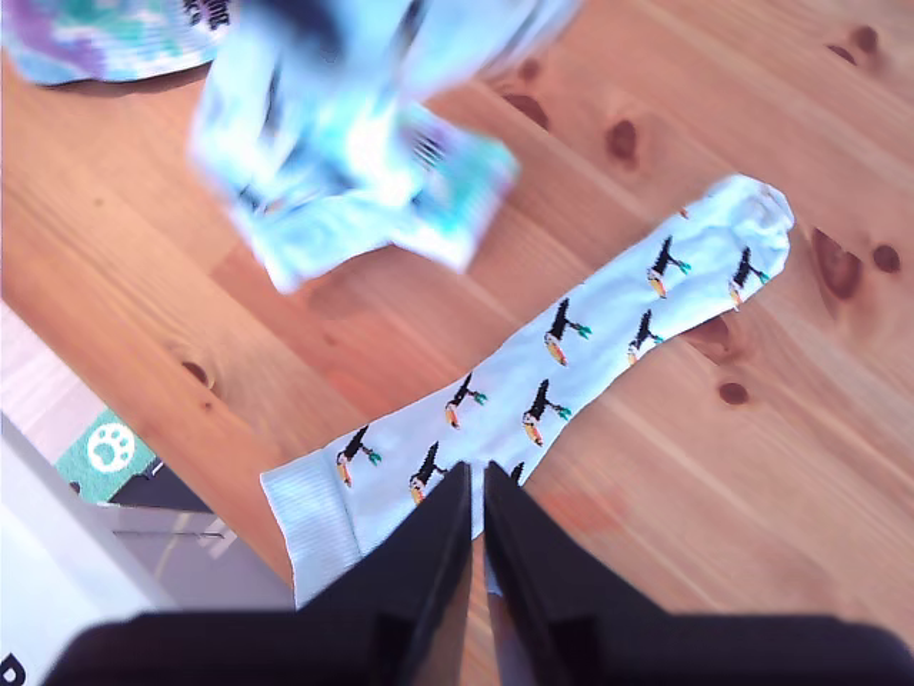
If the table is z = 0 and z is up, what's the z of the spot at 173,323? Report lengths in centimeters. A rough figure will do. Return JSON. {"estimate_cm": 0}
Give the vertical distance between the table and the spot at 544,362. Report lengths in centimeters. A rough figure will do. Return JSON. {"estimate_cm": 2}
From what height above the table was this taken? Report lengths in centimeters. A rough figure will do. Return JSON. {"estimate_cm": 33}
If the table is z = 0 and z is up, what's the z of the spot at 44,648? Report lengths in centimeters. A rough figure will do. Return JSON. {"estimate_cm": 2}
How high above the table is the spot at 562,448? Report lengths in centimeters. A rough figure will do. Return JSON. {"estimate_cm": 0}
